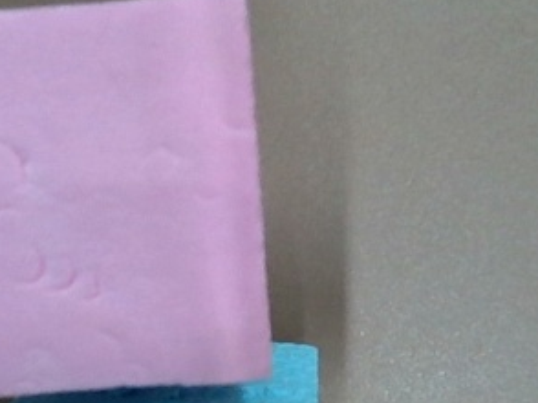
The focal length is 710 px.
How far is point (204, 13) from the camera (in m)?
0.10
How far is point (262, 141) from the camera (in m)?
0.16
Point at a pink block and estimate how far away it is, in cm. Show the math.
Position in the image: (50, 213)
Endpoints: (29, 10), (55, 390)
Apparent span = √((55 - 29)² + (390 - 10)²) = 381 px
True span ≈ 5.7 cm
Depth = focal length × true span / apparent span = 710 × 5.7 / 381 = 10.6 cm
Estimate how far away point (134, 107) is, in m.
0.10
